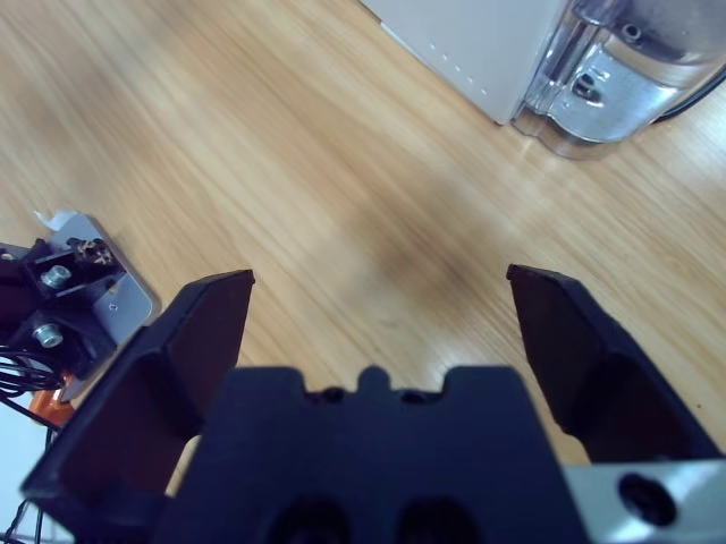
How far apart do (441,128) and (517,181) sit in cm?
6.5

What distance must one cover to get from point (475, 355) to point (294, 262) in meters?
0.142

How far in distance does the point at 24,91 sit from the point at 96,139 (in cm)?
11.0

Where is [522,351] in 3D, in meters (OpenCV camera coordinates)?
(0.098, 0.042, 0.221)

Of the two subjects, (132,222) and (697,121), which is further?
(132,222)

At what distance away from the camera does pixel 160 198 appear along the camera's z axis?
26.3 centimetres

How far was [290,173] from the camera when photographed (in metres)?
0.251

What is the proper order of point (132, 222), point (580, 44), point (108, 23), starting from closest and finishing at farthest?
point (580, 44), point (132, 222), point (108, 23)

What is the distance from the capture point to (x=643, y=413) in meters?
0.067

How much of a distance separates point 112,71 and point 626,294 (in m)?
0.434

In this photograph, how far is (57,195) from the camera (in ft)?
0.907

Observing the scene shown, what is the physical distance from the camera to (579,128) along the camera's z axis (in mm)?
199

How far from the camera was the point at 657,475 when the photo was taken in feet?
0.155

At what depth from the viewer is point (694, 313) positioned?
0.209m

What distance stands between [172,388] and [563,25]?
211 mm

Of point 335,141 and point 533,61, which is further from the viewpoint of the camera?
point 335,141

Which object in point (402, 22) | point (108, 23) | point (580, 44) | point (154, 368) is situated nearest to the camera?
point (154, 368)

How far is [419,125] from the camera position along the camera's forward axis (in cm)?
24.2

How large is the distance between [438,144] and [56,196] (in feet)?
1.034

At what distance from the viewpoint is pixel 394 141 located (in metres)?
0.244

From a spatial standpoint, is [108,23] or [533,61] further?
[108,23]

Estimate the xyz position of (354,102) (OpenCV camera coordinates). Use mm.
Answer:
(-13, -138, 250)

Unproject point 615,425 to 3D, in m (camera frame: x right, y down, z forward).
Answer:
(0.054, 0.031, 0.074)
